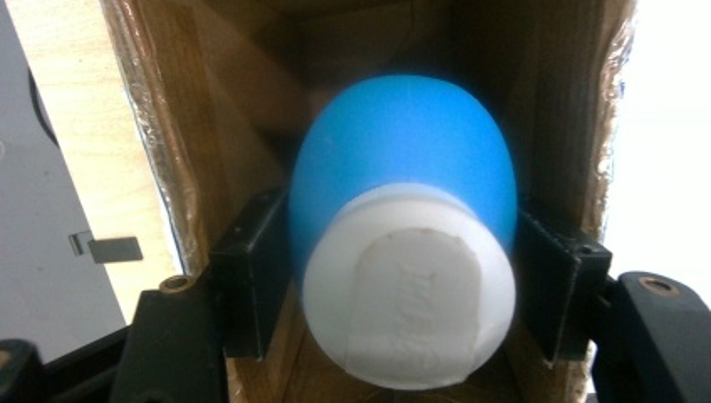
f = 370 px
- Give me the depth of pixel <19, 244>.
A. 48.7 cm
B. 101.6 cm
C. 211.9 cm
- B. 101.6 cm
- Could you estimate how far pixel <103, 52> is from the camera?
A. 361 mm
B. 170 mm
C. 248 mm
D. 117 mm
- C. 248 mm
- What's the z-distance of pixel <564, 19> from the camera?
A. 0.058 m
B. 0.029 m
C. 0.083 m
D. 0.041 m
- C. 0.083 m
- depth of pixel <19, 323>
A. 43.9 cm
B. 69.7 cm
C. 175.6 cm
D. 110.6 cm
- D. 110.6 cm
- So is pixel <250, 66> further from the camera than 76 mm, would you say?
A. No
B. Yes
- B. Yes
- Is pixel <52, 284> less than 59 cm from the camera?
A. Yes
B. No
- B. No
